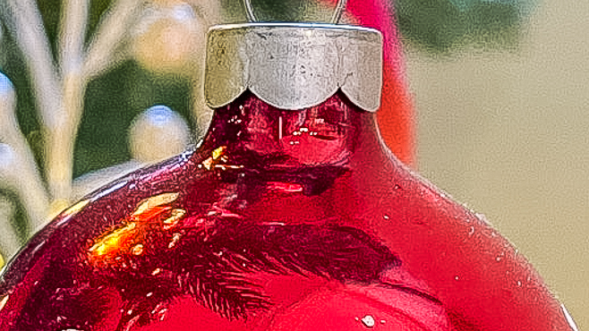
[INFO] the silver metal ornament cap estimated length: 1.6 cm
